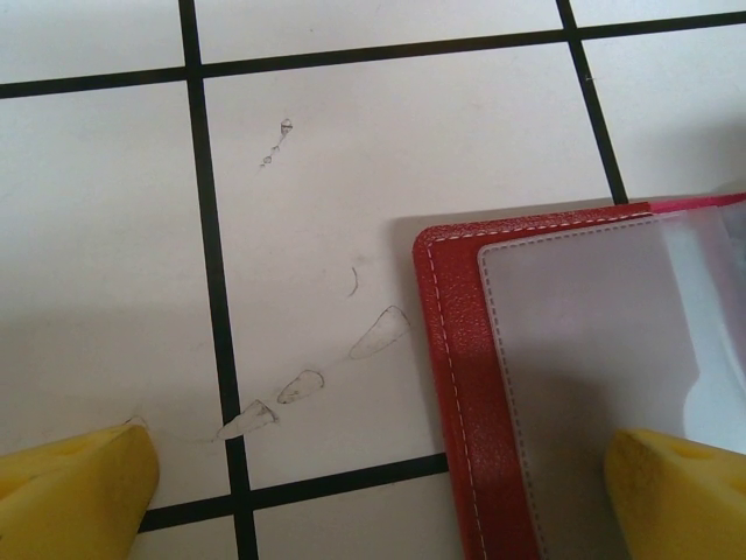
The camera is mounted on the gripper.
Input: Please say if the red cover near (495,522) is on the left or right of the tool.
Output: Right
